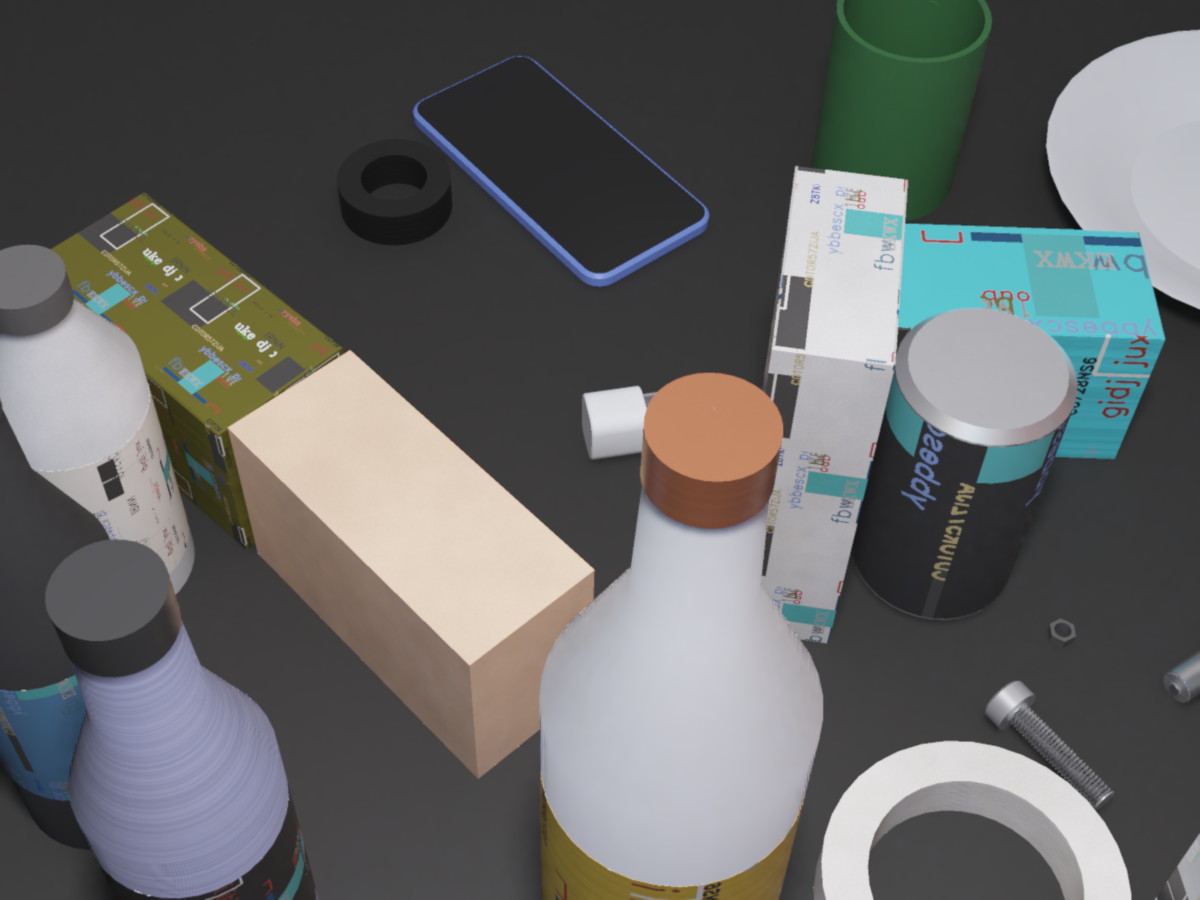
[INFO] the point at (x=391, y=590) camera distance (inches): 23.5
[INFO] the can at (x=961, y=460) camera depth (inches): 23.9
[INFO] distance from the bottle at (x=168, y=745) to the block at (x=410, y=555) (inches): 6.5
